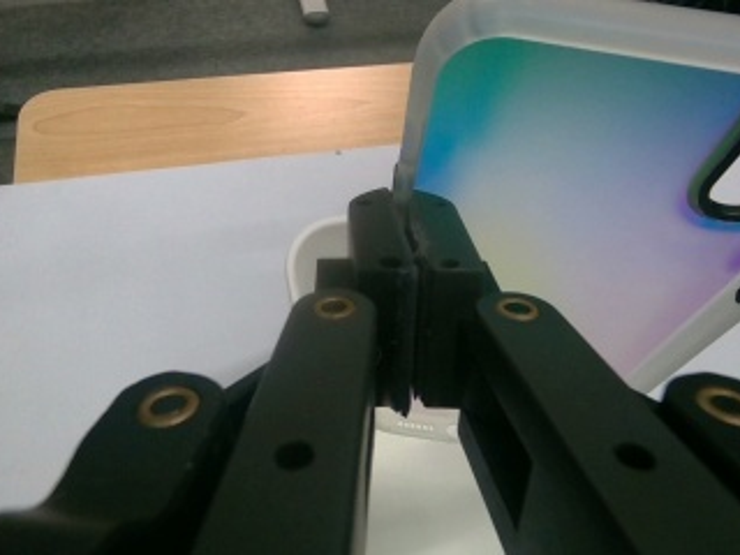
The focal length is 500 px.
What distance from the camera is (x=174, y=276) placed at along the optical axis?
267mm

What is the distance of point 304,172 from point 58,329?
16.0 cm

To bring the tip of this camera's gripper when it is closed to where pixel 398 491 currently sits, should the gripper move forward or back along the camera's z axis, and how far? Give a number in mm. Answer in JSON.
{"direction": "forward", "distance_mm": 124}

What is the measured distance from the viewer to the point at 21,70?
1.157 meters

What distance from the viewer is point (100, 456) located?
0.179 feet

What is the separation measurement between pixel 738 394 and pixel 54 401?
25.8 centimetres

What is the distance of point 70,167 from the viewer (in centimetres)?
31.7

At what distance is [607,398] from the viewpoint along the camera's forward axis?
6.1 centimetres

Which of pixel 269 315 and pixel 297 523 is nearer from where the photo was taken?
pixel 297 523

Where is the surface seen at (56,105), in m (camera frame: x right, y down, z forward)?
(-0.215, -0.118, 0.338)

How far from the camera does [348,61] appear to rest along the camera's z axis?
1.336 meters

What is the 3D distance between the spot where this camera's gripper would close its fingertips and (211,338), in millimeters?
172

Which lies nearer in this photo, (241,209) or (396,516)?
(396,516)

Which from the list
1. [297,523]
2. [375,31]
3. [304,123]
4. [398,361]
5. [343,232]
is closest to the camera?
[297,523]

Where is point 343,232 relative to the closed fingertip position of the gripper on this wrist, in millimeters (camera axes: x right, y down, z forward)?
(-13, -12, 82)

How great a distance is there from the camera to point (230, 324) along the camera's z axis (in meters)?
0.259

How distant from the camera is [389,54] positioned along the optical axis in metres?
1.372

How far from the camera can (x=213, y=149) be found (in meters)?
0.338

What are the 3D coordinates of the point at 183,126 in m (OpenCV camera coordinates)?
(-0.128, -0.104, 0.343)

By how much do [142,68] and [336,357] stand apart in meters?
1.378

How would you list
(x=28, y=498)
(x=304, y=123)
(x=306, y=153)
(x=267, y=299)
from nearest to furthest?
(x=28, y=498) → (x=267, y=299) → (x=306, y=153) → (x=304, y=123)

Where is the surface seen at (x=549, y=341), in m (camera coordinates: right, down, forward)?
(0.025, 0.009, 0.072)

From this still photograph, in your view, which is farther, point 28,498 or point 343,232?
point 28,498

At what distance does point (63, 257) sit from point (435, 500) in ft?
0.743

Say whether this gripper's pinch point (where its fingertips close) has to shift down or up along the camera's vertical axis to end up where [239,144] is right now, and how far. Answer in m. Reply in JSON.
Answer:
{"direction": "up", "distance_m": 0.087}

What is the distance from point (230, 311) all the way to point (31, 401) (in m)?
0.098

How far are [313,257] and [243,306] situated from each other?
0.095m
